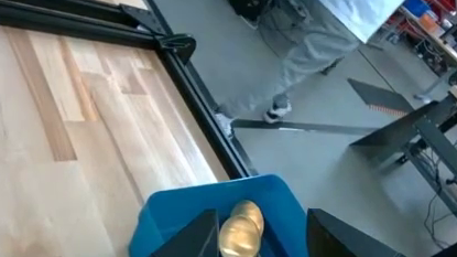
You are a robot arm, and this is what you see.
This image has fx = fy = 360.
1. which way from the jaws is the blue bin seen at (174, 206) in the image, right or left?
Left.
2. With fingertips that can travel 40 centimetres in a straight line, would the gripper fail to reach the gold spoon seen at (240, 239)?
No.
3. Is a 28 centimetres forward movement of the gripper going to overshoot the blue bin seen at (174, 206) with the fingertips?
Yes.
